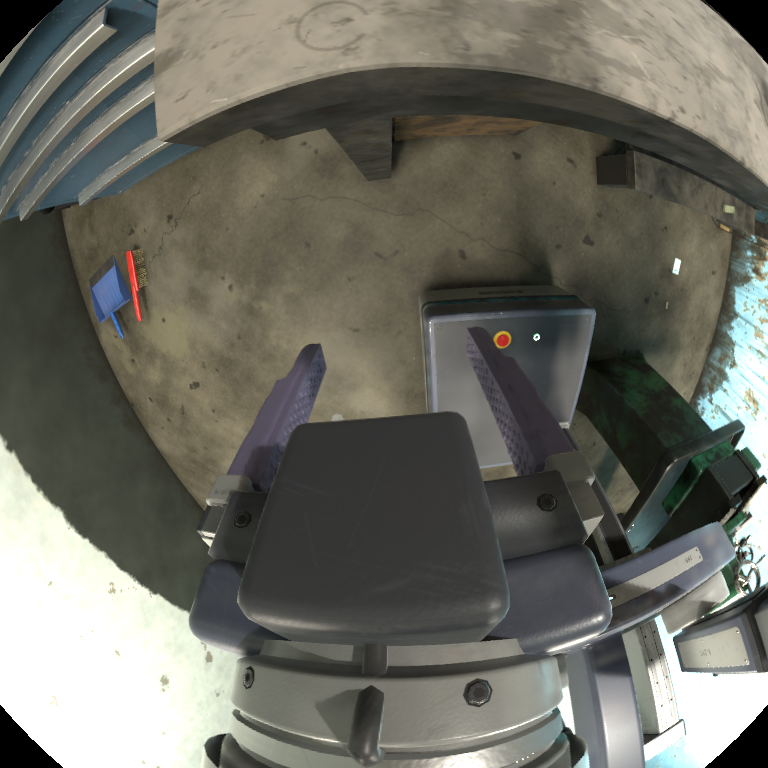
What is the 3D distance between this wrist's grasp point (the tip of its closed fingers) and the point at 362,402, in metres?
0.99

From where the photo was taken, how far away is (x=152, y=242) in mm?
794

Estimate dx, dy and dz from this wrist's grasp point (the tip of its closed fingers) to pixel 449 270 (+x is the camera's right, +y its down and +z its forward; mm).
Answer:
(197, -332, 708)

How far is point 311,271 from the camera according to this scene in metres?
0.89

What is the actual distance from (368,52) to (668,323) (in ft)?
5.02

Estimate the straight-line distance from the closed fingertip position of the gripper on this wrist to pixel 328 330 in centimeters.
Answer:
86.5

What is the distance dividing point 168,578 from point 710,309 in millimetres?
3272

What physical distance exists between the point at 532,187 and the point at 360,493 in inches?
40.15

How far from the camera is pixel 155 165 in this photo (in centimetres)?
51.6

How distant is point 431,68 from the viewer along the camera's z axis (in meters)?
0.08

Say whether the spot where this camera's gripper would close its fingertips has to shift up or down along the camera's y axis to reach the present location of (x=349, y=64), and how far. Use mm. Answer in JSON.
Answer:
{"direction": "up", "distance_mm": 111}

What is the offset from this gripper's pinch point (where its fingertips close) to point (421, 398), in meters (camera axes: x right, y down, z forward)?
(0.136, 0.075, 0.970)

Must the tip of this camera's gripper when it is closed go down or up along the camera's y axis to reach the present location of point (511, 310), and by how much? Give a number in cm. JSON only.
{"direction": "up", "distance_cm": 16.0}

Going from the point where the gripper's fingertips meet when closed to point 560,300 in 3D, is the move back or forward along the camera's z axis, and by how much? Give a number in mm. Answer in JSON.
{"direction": "forward", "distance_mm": 550}

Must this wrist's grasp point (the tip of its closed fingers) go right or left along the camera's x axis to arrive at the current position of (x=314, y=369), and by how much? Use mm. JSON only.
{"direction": "left", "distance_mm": 41}

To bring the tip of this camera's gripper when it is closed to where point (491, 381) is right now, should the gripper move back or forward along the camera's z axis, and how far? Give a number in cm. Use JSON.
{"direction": "back", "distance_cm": 5.0}

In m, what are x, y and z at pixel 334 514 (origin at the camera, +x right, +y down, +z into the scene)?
(-0.006, 0.017, 0.035)

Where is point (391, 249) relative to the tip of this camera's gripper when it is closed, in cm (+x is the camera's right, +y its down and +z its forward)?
(1.7, -38.5, 67.9)

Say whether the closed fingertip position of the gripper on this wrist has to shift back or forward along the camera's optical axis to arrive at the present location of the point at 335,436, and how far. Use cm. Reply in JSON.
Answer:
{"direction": "back", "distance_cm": 11.9}

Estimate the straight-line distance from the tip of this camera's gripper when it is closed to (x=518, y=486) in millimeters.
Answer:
119
